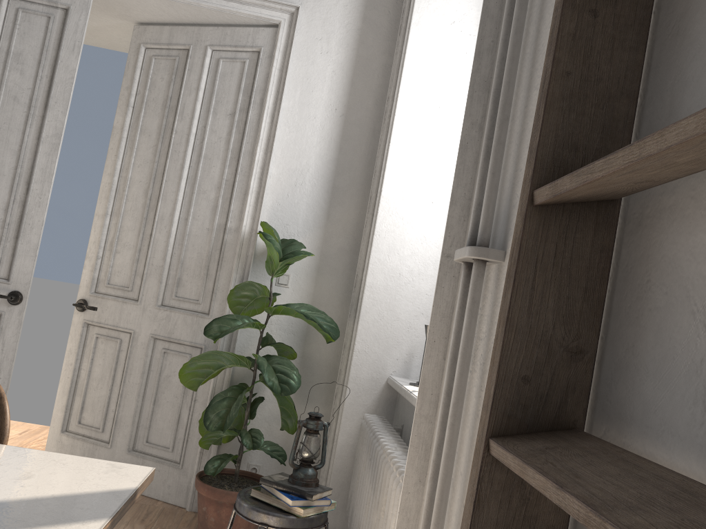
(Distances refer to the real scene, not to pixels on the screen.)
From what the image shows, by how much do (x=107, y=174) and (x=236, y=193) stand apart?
93 centimetres

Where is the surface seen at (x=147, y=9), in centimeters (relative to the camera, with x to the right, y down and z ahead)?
(-124, -158, 371)

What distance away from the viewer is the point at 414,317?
10.4 ft

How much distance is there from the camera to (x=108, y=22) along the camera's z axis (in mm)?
4006

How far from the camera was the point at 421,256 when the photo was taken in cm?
320

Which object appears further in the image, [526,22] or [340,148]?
[340,148]

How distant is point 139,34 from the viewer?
3.89 m

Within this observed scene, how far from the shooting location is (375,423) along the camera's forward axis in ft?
9.19

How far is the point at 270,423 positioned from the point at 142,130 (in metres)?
1.97

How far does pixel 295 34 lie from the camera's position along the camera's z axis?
139 inches

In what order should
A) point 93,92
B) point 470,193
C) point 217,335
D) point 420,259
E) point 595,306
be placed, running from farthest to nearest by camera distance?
point 93,92 → point 420,259 → point 217,335 → point 470,193 → point 595,306

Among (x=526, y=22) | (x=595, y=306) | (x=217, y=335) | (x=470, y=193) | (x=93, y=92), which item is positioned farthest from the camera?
(x=93, y=92)

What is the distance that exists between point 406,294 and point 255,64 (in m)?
1.66

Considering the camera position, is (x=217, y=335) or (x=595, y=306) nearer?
(x=595, y=306)

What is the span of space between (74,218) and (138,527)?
43.0 m

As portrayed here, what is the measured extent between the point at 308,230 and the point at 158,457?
5.09 feet

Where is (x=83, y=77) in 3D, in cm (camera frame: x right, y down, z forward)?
(-1748, -1246, 3959)

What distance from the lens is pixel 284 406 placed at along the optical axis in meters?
3.15

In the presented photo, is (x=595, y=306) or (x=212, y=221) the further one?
(x=212, y=221)

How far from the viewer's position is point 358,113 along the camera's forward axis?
359cm

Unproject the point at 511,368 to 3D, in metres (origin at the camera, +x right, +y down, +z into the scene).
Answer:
(0.16, 0.10, 0.62)

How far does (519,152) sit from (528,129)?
43 millimetres

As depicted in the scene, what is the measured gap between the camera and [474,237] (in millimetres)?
1093
